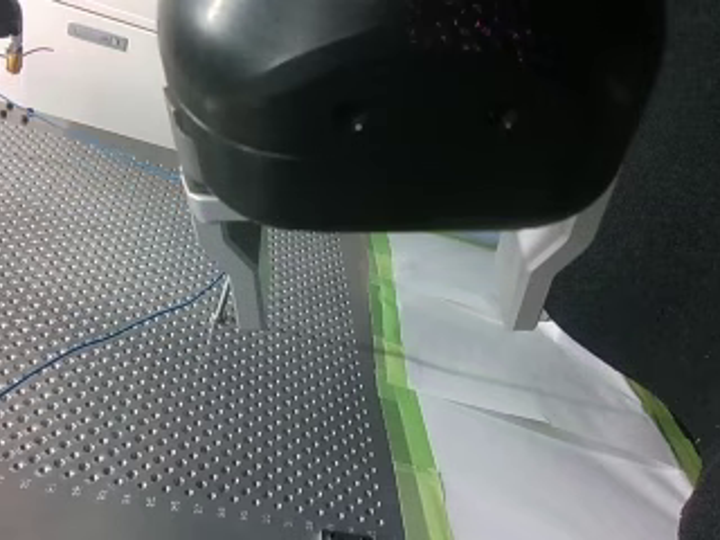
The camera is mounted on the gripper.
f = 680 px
Depth reading at point (183, 399)?
(A) 453 mm
(B) 667 mm
B
Depth reading at point (284, 329)?
(A) 815 mm
(B) 1453 mm
(C) 4619 mm
(D) 2590 mm
A
Depth reading at point (115, 140)?
(A) 2126 mm
(B) 1044 mm
B
